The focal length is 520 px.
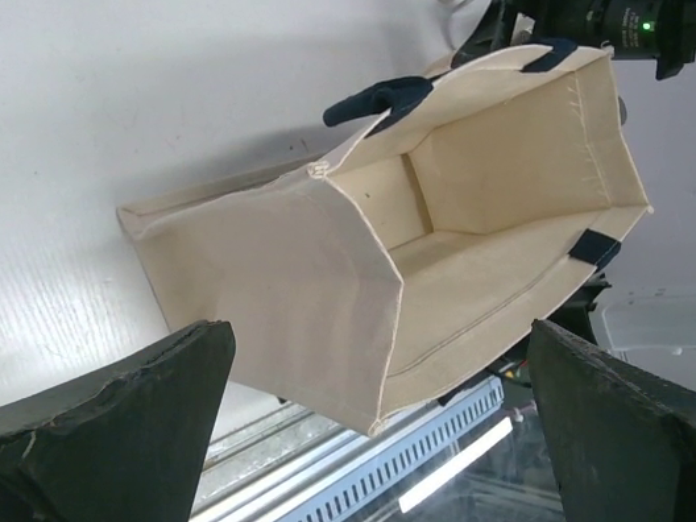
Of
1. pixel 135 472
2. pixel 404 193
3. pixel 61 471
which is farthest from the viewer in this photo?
pixel 404 193

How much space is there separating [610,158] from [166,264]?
0.369 meters

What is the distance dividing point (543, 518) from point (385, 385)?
553 millimetres

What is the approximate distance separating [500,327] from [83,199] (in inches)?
12.43

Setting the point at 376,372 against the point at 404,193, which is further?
the point at 404,193

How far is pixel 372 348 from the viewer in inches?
9.96

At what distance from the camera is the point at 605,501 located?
93 mm

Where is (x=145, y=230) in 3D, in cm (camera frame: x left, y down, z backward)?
(14.6, -2.2, -38.0)

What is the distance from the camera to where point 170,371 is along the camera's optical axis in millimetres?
111

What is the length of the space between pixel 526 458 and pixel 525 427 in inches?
1.54

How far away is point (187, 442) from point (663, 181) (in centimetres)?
81.8

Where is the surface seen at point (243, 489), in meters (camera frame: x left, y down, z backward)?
(0.089, 0.195, -0.441)

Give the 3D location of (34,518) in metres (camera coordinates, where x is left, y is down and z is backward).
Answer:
(0.043, 0.035, -0.072)

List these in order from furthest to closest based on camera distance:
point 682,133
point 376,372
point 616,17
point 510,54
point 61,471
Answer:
point 682,133, point 616,17, point 510,54, point 376,372, point 61,471

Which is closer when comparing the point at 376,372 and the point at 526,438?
the point at 376,372

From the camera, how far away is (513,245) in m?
0.420

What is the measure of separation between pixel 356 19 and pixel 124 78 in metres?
0.278

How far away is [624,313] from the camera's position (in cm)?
50.5

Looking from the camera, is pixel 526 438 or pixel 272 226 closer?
pixel 272 226

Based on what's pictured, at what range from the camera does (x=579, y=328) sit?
0.542 m

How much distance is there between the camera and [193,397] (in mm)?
122

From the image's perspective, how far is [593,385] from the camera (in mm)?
99

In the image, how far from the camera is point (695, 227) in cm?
72.2
